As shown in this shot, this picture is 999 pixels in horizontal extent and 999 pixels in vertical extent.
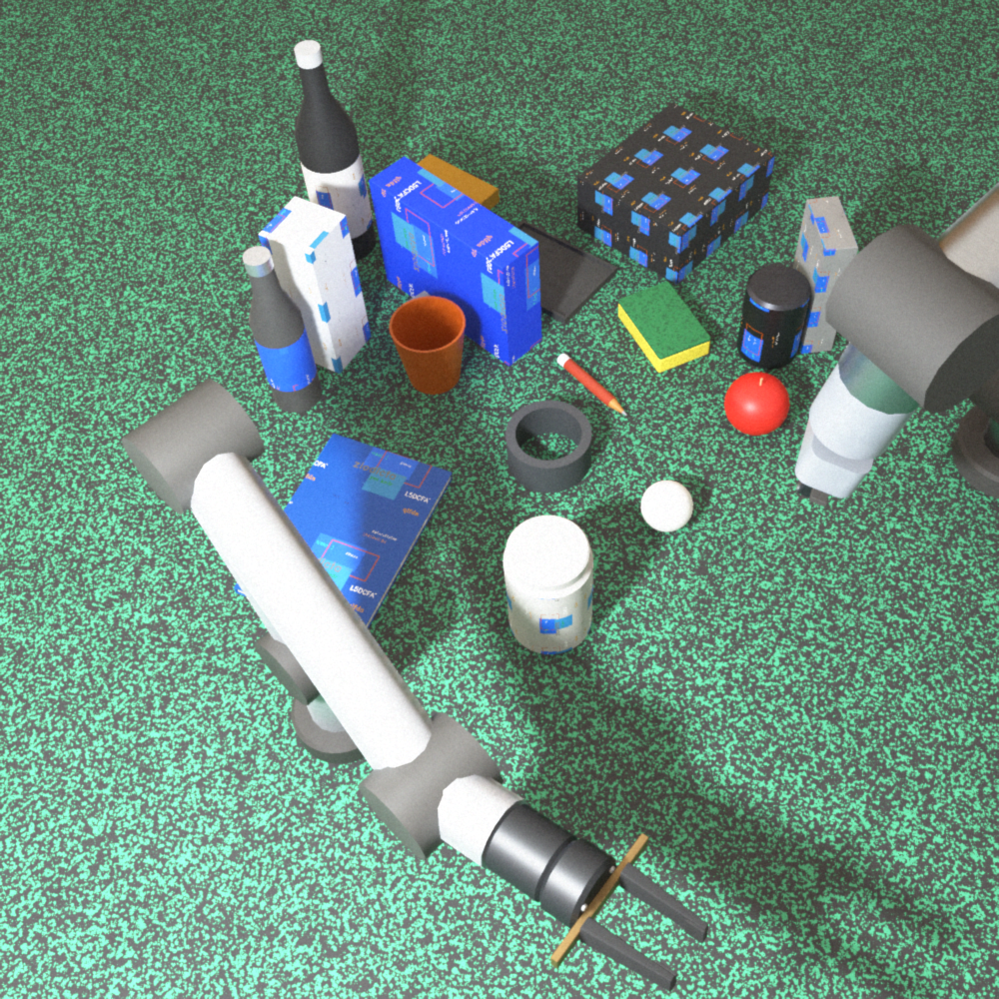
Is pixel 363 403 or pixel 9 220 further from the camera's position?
pixel 9 220

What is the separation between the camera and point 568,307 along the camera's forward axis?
4.950 feet

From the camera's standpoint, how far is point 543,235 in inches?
62.36

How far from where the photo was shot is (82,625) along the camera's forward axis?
1.28m

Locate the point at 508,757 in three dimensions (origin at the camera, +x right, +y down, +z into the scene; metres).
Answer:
(0.009, 0.257, 1.168)

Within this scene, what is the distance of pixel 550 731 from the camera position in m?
1.18

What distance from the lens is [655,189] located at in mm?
1503

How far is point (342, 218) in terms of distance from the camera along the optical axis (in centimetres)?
133.3

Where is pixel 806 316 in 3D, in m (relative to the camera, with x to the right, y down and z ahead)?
(0.368, -0.220, 1.407)

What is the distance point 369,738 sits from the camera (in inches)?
34.12

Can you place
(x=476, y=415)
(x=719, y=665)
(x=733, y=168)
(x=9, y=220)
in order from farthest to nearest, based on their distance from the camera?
(x=9, y=220) → (x=733, y=168) → (x=476, y=415) → (x=719, y=665)

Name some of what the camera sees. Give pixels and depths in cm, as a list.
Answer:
- jar [548,583]: 111.6 cm
- box [822,265]: 132.4 cm

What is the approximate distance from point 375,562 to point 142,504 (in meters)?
0.30

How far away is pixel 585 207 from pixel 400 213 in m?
0.27

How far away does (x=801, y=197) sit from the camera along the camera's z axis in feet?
5.27

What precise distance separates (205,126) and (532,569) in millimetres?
1016

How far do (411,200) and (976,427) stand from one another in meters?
0.70

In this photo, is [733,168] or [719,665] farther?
[733,168]
